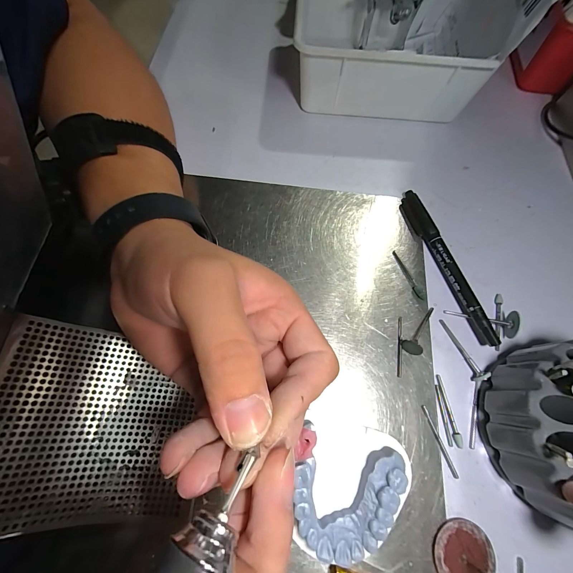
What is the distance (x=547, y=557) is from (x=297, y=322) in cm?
20.3

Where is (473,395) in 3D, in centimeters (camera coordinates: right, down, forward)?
(12.9, 7.5, 19.0)

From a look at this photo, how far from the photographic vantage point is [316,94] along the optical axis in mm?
258

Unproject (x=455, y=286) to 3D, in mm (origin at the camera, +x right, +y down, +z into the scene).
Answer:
(127, 0, 208)

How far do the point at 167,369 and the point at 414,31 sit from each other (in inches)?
16.11

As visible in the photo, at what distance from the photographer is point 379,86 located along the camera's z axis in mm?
242

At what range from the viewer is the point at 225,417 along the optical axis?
0.300ft

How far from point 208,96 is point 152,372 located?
28.1 cm

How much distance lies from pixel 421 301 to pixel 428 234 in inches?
2.17

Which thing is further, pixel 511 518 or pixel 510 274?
pixel 510 274

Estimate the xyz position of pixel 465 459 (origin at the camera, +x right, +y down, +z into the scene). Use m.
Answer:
(0.114, 0.110, 0.176)

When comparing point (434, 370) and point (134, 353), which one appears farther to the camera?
point (434, 370)

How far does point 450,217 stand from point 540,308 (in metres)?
0.10

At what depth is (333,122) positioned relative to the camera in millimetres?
277

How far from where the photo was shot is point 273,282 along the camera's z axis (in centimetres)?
14.2

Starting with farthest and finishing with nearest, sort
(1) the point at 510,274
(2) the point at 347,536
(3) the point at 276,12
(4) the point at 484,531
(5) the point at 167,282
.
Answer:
1. (3) the point at 276,12
2. (1) the point at 510,274
3. (4) the point at 484,531
4. (2) the point at 347,536
5. (5) the point at 167,282

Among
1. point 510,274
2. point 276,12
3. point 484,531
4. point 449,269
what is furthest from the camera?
point 276,12

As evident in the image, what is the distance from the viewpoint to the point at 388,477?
0.480ft

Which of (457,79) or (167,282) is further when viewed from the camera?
(457,79)

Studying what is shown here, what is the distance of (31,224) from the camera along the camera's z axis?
6.42 inches

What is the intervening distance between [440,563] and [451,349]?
12.4 centimetres

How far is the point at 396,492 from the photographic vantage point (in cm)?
14.2

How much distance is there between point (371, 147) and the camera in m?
0.26
